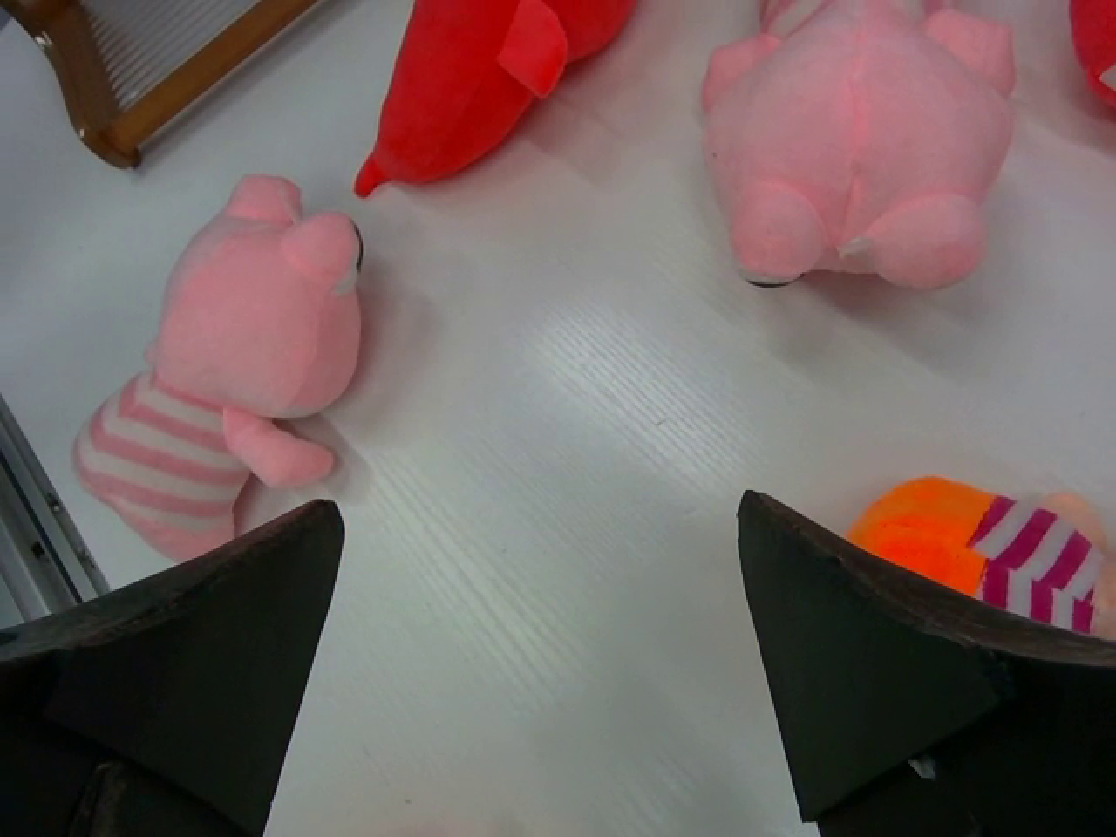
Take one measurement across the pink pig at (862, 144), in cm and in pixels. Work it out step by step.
Physical span: about 10.7 cm
Opposite edges: (707, 144), (1008, 144)
Span in pixels = 1008 - 707 = 301 px
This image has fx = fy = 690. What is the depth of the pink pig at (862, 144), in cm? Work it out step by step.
Depth = focal length * physical span / span in pixels = 690 * 10.7 / 301 = 24.5 cm
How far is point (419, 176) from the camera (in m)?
0.370
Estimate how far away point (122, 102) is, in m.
0.478
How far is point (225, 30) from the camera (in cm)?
44.2
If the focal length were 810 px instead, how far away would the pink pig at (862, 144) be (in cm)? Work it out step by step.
Depth = focal length * physical span / span in pixels = 810 * 10.7 / 301 = 28.8 cm
